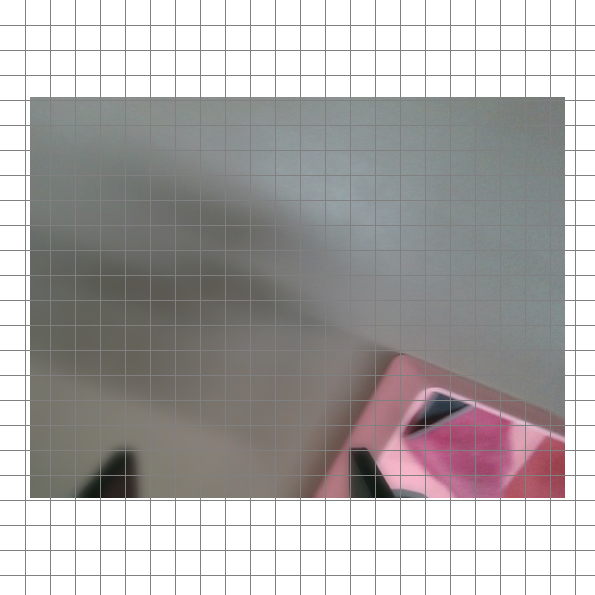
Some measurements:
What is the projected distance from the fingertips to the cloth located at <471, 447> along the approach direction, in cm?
25.4 cm ahead.
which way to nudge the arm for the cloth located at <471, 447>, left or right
Hmm, right.
